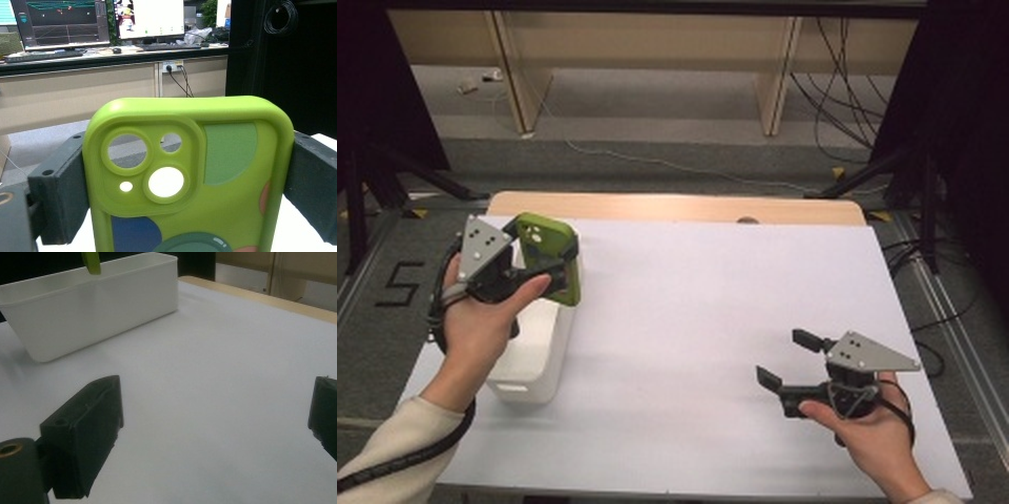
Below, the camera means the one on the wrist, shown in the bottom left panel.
length (the bin at [87, 300]) - 10.1 inches.
the bin at [87, 300] depth (from camera) - 13.3 inches.
